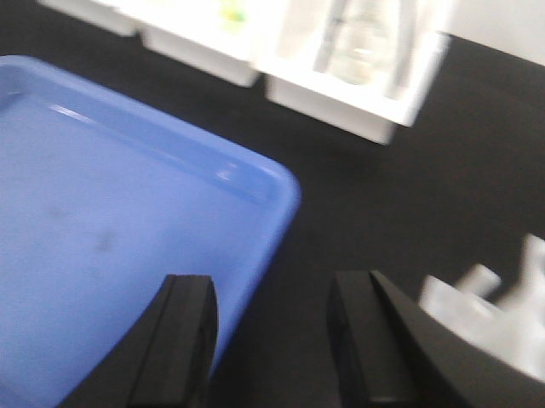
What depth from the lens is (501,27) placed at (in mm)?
561

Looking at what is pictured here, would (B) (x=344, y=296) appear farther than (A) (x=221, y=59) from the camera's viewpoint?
No

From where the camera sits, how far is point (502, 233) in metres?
0.40

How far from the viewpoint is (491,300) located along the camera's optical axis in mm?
352

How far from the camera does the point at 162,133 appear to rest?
391mm

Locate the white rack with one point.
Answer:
[490, 310]

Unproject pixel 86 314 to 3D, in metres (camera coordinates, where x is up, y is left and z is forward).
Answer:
(-0.087, 0.133, 0.307)

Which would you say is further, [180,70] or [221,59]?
[180,70]

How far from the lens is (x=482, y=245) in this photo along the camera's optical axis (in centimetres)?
38.6

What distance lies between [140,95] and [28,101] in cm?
10.6

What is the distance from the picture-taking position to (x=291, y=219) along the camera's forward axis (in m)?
0.38

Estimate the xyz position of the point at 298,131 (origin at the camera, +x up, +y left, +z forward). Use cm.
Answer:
(6.5, -2.8, 44.8)

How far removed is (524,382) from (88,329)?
0.29 metres

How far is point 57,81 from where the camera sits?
41.0 cm

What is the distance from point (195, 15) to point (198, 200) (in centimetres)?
29.1

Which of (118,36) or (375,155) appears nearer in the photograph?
(375,155)

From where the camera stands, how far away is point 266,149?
0.43 m

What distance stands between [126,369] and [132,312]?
25.2cm
